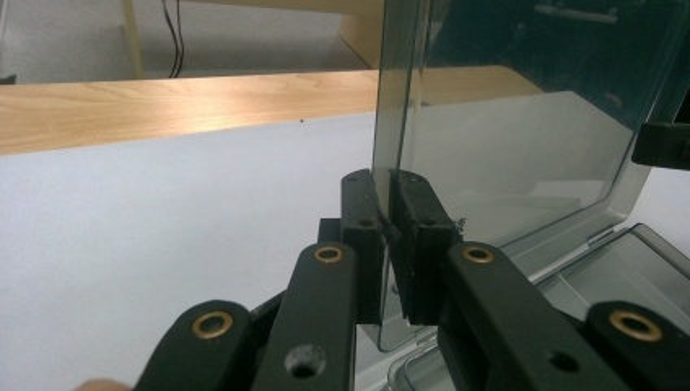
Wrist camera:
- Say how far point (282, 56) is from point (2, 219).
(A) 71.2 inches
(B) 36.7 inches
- (A)
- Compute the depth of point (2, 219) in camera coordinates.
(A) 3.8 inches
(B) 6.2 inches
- (B)
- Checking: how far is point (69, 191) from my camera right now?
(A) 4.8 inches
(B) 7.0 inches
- (B)
